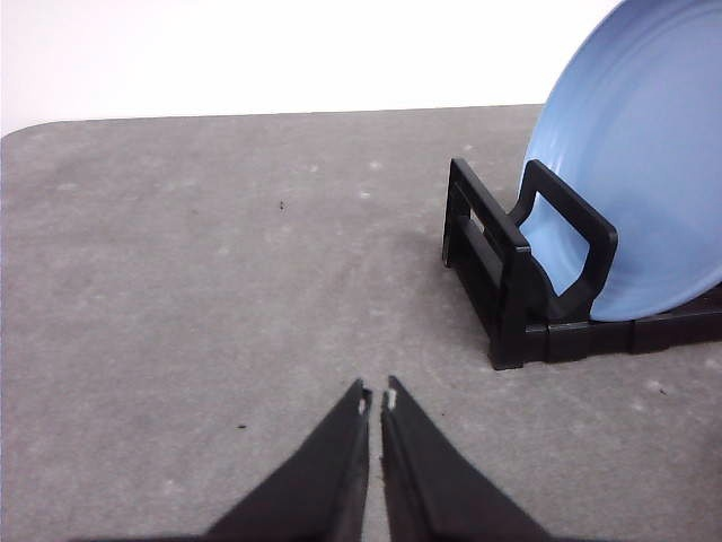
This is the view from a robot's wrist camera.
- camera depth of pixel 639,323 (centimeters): 29
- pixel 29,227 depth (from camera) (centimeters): 43
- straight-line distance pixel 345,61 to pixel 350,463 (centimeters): 66
